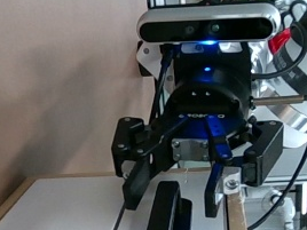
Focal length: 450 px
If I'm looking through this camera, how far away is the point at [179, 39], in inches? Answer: approx. 14.4 in
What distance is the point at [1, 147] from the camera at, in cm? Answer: approx. 38.8 cm
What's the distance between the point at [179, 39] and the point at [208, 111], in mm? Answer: approx. 63 mm
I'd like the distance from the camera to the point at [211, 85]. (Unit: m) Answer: approx. 0.369 m
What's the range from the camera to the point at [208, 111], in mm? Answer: approx. 373 mm
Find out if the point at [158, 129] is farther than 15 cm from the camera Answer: yes
